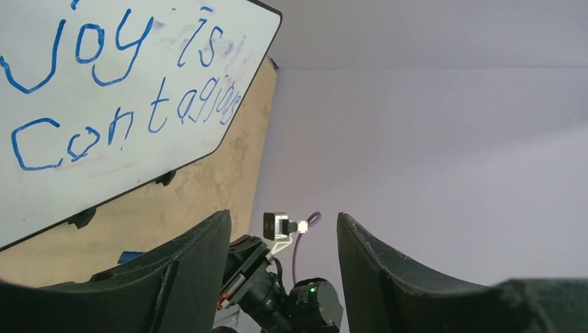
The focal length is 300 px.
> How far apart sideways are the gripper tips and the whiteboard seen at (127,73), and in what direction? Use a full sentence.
The left/right displacement of the whiteboard relative to the tool tip is 15.4 centimeters to the left.
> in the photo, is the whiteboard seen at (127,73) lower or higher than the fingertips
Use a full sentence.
In the photo, the whiteboard seen at (127,73) appears higher than the fingertips.
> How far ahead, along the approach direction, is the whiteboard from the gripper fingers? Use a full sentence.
The fingertips would draw level with the whiteboard after a forward move of 17.6 centimeters.
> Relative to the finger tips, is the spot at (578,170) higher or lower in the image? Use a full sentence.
In the image, the spot at (578,170) appears higher than the finger tips.
